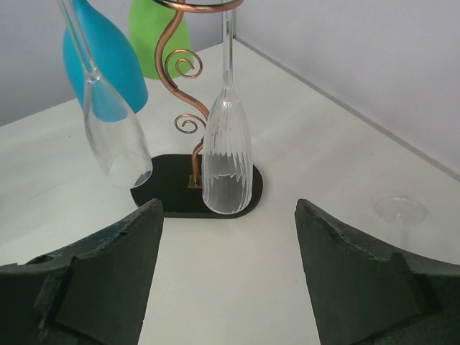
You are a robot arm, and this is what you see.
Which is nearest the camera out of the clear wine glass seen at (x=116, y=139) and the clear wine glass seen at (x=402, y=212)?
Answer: the clear wine glass seen at (x=116, y=139)
